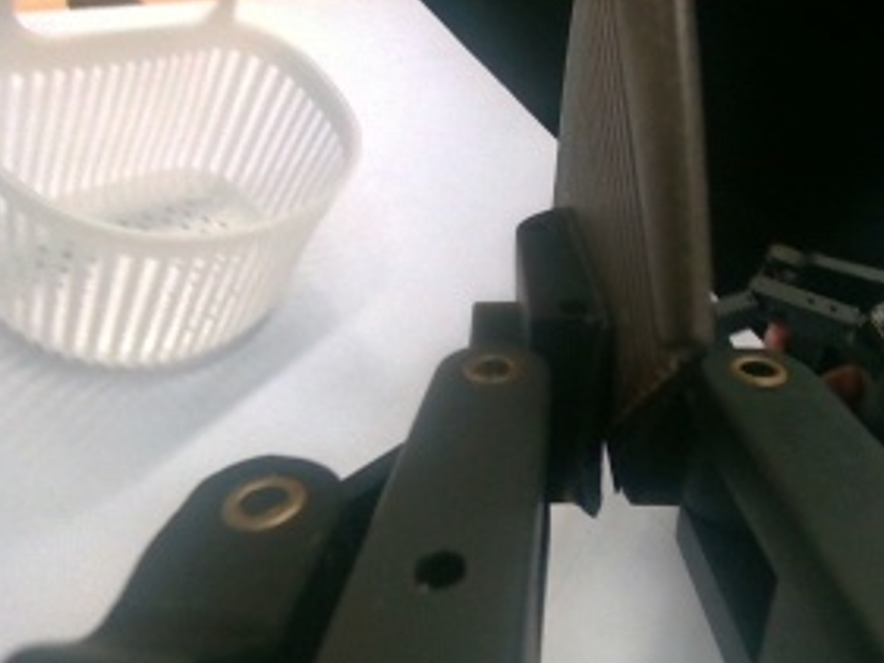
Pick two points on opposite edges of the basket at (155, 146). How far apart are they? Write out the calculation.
Actual size ≈ 12.6 cm
Opposite edges: (149, 29), (149, 366)
Apparent size = 366 − 29 = 337 px
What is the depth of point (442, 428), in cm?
7.2
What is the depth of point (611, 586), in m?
0.350
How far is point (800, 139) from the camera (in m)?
1.043
